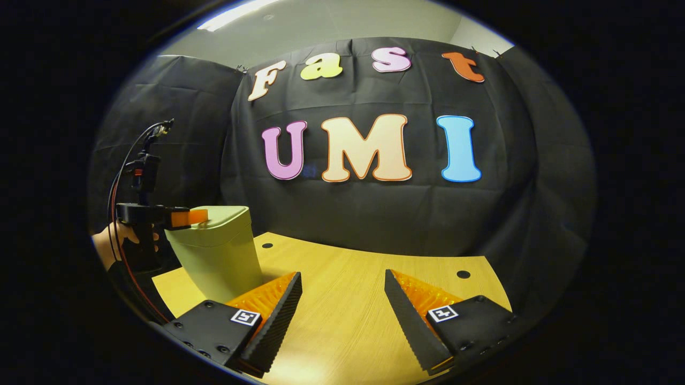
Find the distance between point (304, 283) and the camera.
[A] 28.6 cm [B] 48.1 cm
B
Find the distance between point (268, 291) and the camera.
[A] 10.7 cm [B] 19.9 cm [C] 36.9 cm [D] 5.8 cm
A
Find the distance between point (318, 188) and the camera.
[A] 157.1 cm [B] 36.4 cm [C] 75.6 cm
C
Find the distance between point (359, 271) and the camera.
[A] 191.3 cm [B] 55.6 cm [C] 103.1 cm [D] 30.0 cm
B
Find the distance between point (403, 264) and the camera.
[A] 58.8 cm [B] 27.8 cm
A
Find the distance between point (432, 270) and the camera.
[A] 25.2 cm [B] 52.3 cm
B
